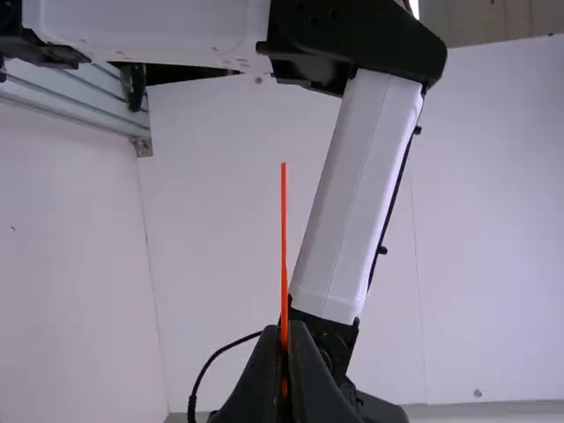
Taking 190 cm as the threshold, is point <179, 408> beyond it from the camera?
no
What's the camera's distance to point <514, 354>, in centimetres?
Roughly 75.0 cm from the viewpoint.
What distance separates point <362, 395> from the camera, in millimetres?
I'd say 278 mm.
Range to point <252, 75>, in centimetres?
About 75.7 cm from the camera.
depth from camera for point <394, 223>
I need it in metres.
0.752 m.
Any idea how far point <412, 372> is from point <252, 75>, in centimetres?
They're about 75.1 cm apart.
